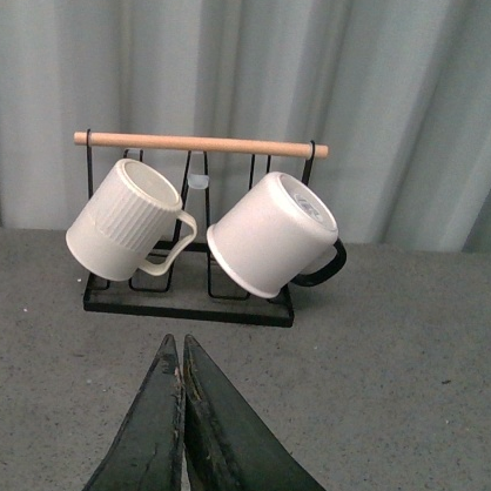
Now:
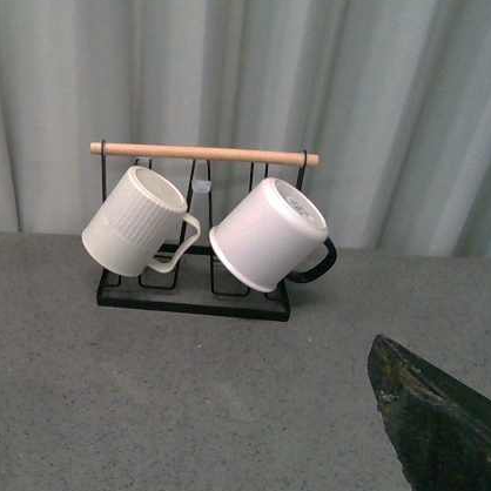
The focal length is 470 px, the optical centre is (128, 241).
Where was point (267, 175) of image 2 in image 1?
[269, 167]
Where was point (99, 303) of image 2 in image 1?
[86, 308]
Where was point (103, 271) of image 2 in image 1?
[90, 274]
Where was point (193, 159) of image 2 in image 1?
[188, 150]
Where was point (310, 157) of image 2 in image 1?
[319, 149]
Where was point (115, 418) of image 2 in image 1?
[104, 444]
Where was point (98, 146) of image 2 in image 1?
[82, 136]
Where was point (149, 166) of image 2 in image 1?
[140, 157]
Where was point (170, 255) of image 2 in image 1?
[164, 254]
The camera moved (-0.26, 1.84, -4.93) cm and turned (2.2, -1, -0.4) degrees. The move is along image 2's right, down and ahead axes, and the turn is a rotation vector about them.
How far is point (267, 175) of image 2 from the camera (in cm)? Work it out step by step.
In image 1: (269, 167)
Lens distortion: small
Without the rotation = (269, 167) rotated by (-2.2, 1, 0.4) degrees = (278, 186)
Parallax in x = 278 - 267 = 11 px
Pixels from centre = 278 - 128 = 150 px
Depth = (focal length * move right - pixels from centre * move ahead) / parallax = (470 * (-0.26) - 150 * (-4.93)) / 11 = (-122.2 - (-739.5)) / 11 = 617.3 / 11 = 56.1 cm
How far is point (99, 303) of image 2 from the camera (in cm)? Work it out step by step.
In image 1: (86, 308)
Lens distortion: small
Without the rotation = (86, 308) rotated by (-2.2, 1, 0.4) degrees = (93, 326)
Parallax in y = 326 - 303 = 23 px
Pixels from centre = 326 - 241 = 85 px
Depth = (focal length * move down - pixels from centre * move ahead) / parallax = (470 * 1.84 - 85 * (-4.93)) / 23 = (864.8 - (-419.05)) / 23 = 1283.85 / 23 = 55.8 cm
